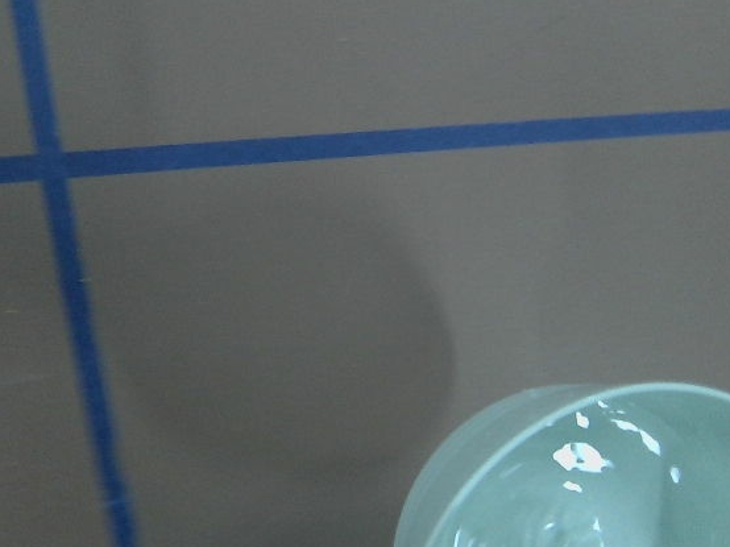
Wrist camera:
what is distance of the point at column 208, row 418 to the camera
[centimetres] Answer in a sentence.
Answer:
From the viewpoint of this photo, the point at column 208, row 418 is 26.1 centimetres away.
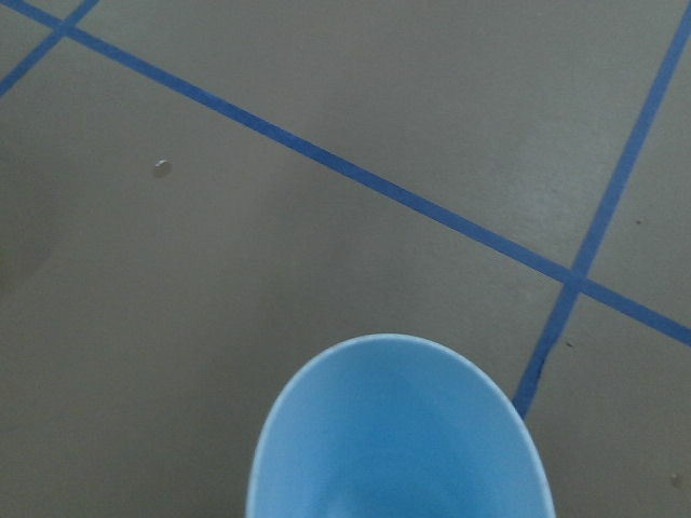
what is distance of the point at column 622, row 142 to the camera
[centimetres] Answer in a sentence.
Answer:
From the viewpoint of this photo, the point at column 622, row 142 is 33.0 centimetres away.
